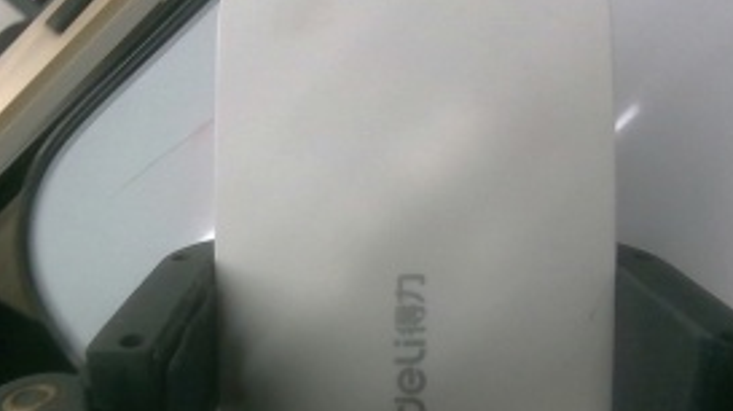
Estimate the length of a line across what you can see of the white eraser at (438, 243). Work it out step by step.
True span: about 6.2 cm
Endpoints: (216, 243), (613, 243)
Span in pixels = 613 - 216 = 397 px
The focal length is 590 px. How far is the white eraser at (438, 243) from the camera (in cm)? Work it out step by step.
Depth = focal length * true span / span in pixels = 590 * 6.2 / 397 = 9.2 cm
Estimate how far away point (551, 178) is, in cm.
9.1
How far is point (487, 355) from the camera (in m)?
0.09
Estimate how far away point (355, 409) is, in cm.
9.1
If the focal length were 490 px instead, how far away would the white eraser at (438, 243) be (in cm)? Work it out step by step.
Depth = focal length * true span / span in pixels = 490 * 6.2 / 397 = 7.7 cm
